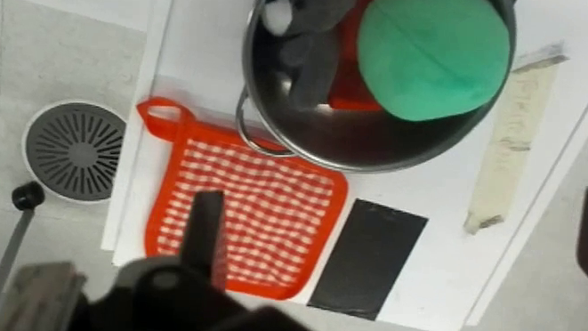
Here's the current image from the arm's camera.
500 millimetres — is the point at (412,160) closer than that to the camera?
Yes

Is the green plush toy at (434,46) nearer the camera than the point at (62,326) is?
No

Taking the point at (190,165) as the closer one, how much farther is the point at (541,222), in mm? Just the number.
1070

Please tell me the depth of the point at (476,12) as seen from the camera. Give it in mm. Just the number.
271

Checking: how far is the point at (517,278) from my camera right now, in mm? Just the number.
1512

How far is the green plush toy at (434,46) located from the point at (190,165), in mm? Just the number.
160

